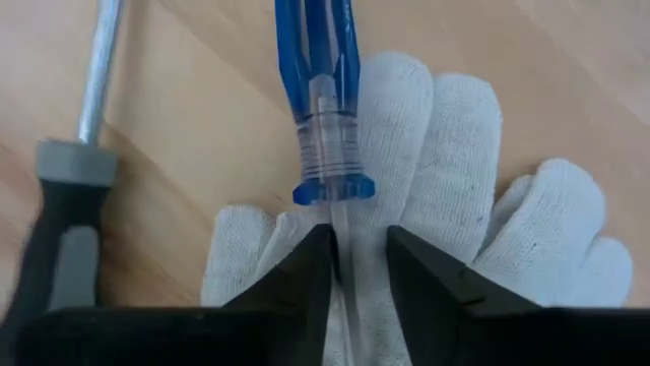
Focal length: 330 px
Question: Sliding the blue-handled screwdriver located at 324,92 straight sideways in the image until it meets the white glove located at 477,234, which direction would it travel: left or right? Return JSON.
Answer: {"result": "right"}

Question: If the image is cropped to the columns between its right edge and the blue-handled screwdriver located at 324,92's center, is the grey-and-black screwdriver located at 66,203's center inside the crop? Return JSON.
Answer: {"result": "no"}

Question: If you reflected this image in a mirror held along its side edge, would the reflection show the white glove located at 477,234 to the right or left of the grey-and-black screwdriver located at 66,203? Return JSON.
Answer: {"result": "left"}

